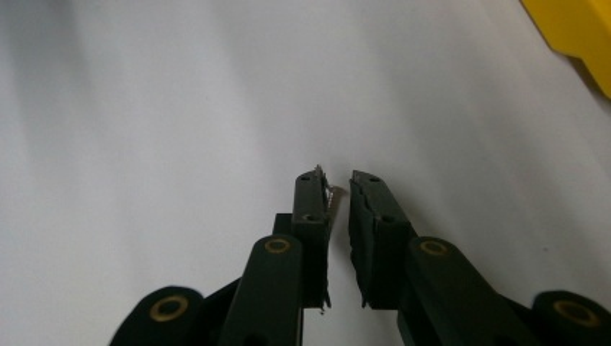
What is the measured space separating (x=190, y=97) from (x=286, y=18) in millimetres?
58

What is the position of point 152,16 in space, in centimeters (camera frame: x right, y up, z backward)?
(-7.9, 8.1, -16.0)

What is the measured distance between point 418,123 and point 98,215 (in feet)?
0.481

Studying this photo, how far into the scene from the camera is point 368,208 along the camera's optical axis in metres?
0.078

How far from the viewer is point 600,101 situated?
11.6 cm

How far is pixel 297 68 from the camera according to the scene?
0.459 ft

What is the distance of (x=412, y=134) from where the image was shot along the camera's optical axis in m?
0.125

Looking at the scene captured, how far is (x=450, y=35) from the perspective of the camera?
131 mm

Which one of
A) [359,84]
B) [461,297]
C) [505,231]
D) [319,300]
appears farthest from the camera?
[359,84]

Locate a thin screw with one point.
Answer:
[332,195]

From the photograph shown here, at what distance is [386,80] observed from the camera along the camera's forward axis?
132 mm

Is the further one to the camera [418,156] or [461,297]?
[418,156]

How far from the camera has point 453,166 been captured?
0.395ft

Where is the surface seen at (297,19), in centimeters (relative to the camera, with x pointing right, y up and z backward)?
(-0.3, 7.1, -14.5)

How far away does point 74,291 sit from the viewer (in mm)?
137

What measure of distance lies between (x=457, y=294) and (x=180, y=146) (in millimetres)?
127

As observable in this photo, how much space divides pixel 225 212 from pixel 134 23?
113mm

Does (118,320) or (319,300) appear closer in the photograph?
(319,300)
